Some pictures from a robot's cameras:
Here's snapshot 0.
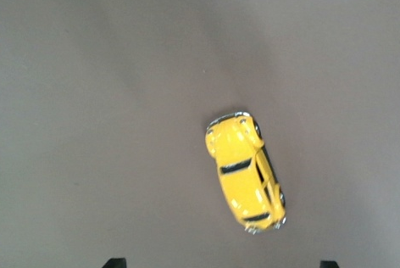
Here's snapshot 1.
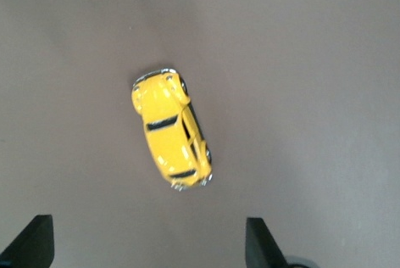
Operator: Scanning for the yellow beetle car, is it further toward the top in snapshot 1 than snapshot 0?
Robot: Yes
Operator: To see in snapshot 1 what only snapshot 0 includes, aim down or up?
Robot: Up
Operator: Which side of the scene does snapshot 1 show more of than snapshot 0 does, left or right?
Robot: Right
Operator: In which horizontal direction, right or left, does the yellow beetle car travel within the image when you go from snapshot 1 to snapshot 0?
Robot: Right
